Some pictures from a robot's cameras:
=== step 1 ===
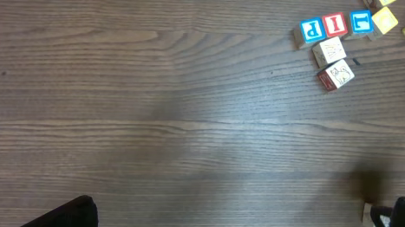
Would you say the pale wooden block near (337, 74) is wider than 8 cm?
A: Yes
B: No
B
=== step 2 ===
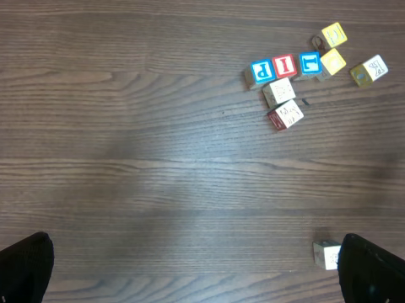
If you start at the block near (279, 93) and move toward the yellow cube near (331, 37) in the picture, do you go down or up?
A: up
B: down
A
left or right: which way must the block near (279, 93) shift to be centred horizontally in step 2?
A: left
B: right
A
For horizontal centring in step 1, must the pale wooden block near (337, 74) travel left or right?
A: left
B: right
A
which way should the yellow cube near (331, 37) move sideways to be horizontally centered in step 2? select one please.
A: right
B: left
B
